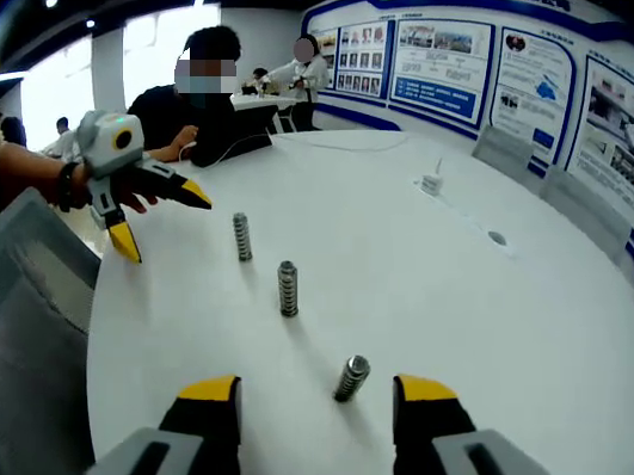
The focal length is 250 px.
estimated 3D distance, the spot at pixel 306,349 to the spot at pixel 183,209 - 308 mm.
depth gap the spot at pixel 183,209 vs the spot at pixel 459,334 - 163 mm.
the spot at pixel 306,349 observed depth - 195 mm.
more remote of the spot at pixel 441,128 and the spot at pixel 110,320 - The spot at pixel 441,128.
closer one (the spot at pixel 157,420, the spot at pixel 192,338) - The spot at pixel 157,420.
